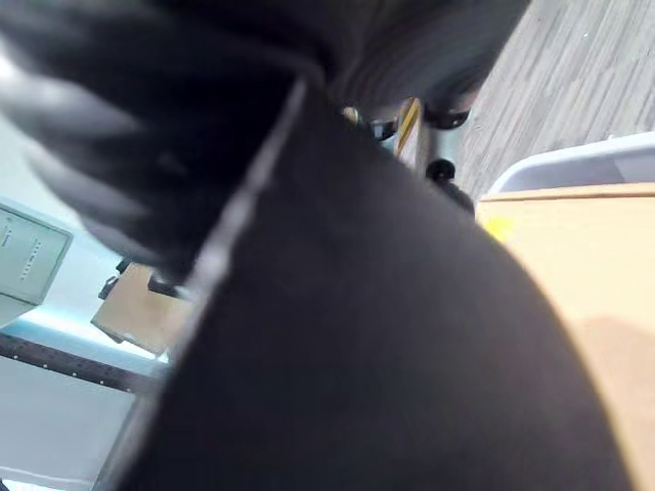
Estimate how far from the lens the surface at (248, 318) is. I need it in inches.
about 2.1 inches
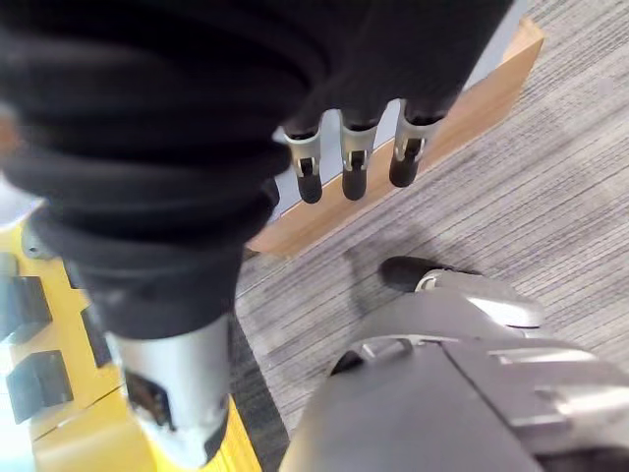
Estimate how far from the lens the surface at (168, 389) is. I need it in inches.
about 2.5 inches
